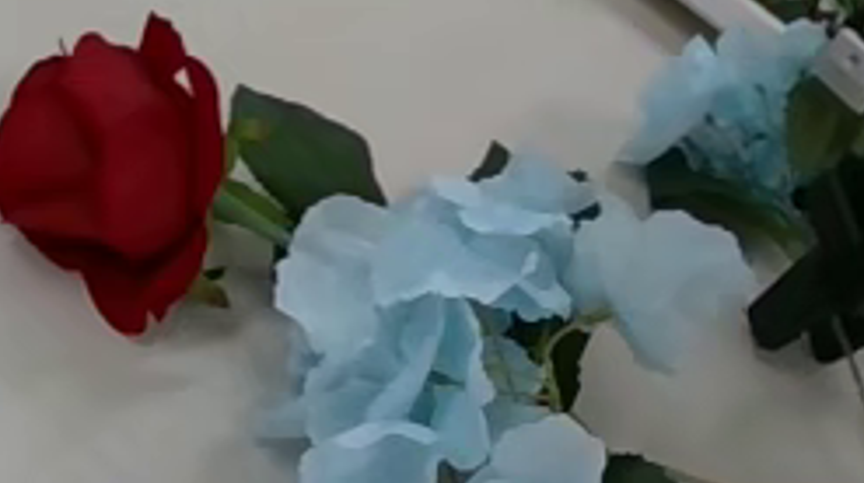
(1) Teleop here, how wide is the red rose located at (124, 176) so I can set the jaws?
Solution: 7.1 centimeters
